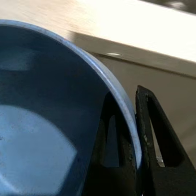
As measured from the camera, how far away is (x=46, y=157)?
0.519 feet

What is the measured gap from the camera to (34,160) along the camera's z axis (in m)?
0.16

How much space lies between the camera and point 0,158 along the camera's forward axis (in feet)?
0.53

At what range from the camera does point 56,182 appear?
0.512 feet

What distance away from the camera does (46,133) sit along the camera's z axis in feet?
0.52

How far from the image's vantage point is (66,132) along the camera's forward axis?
0.16 metres

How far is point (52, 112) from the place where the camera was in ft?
0.52

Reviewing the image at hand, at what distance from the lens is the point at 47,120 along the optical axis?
6.30 inches

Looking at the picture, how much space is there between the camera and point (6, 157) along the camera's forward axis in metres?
0.16
